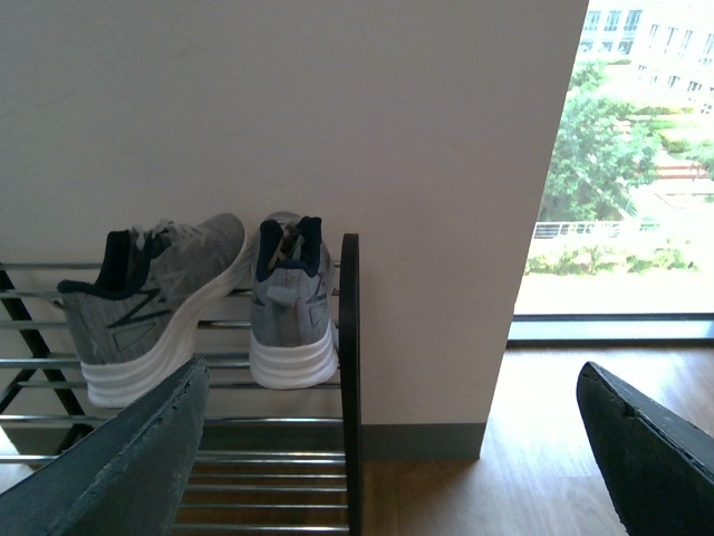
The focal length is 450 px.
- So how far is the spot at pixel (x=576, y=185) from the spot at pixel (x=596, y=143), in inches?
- 4.4in
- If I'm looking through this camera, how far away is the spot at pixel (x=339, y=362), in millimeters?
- 385mm
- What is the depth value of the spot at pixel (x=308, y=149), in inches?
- 19.7in
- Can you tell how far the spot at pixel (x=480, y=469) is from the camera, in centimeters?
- 91.6cm
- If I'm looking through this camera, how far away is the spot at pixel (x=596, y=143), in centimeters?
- 101.4cm
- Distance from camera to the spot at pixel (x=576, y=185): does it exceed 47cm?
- yes
